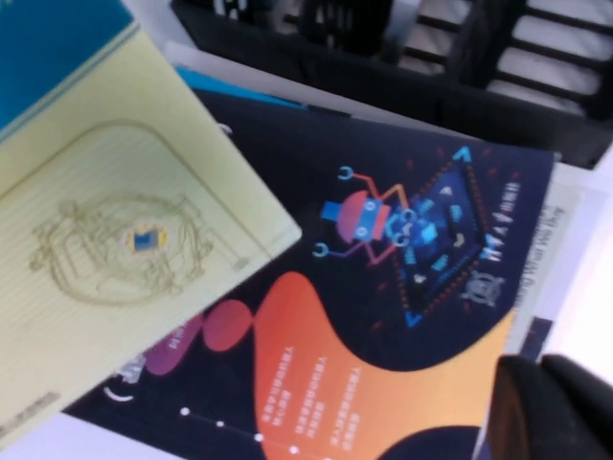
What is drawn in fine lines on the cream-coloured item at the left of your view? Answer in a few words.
A roughly circular line drawing

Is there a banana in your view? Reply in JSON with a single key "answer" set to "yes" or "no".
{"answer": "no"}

How distant is the point at x=403, y=288 from pixel x=563, y=24, in cm? Digits only.
22.6

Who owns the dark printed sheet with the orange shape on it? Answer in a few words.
Can't tell from the photo

distance from camera to the point at x=403, y=288, in cm? Digits only.
25.5

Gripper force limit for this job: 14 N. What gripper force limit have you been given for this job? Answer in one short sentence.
The gripper force limit is 14 N.

